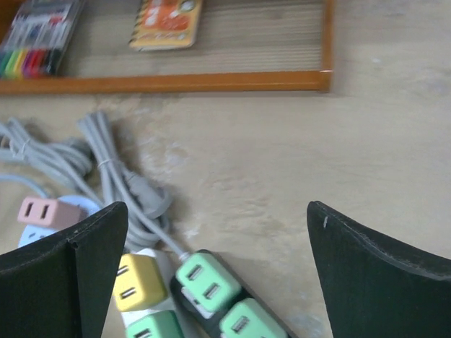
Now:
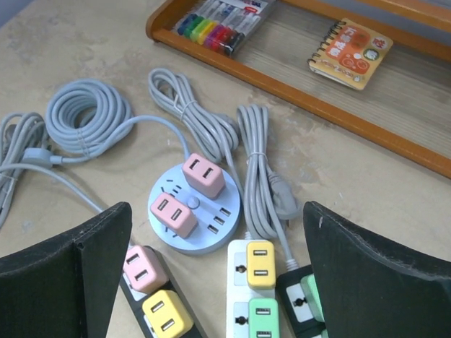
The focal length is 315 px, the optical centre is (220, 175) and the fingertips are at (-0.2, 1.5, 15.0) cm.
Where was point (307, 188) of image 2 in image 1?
[178, 170]
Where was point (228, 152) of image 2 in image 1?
[77, 176]
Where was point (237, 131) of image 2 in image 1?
[85, 148]
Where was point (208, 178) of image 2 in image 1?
[48, 217]
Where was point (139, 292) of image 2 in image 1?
out of view
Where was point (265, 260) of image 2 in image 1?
[128, 277]
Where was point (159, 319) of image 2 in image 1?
out of view
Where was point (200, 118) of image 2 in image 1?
[38, 155]
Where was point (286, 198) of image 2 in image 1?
[146, 195]
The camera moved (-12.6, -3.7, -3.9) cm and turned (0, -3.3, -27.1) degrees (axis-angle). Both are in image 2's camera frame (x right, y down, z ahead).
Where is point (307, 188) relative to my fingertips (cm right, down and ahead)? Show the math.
In image 1: (178, 170)
Lens distortion: small
With the camera's turn undone = (178, 170) rotated by (0, 3.3, 27.1) degrees = (203, 156)
Parallax in x = 203 - 307 = -104 px
Pixels from centre = 203 - 220 = -17 px
Depth = (focal length * move right - pixels from centre * move ahead) / parallax = (315 * (-12.6) - (-17) * (-3.9)) / (-104) = (-3969 - 66.3) / (-104) = -4035.3 / (-104) = 38.8 cm
Right of the camera = (x - centre x) * depth / focal length = (307 - 220) * 38.8 / 315 = 10.7 cm
Down from the camera = (y - centre y) * depth / focal length = (188 - 175) * 38.8 / 315 = 1.6 cm
From the fingertips = (right, down, depth) - fingertips = (10.7, 1.6, 38.8) - (-0.2, 1.5, 15.0) = (10.9, 0.1, 23.8) cm
Would closing now pinch that exact spot? no
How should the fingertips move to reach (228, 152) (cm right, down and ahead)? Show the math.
In image 1: (77, 176)
Lens distortion: small
With the camera's turn undone = (77, 176) rotated by (0, 3.3, 27.1) degrees = (112, 116)
Parallax in x = 112 - 228 = -116 px
Pixels from centre = 112 - 220 = -108 px
Depth = (focal length * move right - pixels from centre * move ahead) / parallax = (315 * (-12.6) - (-108) * (-3.9)) / (-116) = (-3969 - 421.2) / (-116) = -4390.2 / (-116) = 37.8 cm
Right of the camera = (x - centre x) * depth / focal length = (228 - 220) * 37.8 / 315 = 1.0 cm
Down from the camera = (y - centre y) * depth / focal length = (152 - 175) * 37.8 / 315 = -2.8 cm
From the fingertips = (right, down, depth) - fingertips = (1.0, -2.8, 37.8) - (-0.2, 1.5, 15.0) = (1.2, -4.3, 22.8) cm
Would closing now pinch that exact spot? no
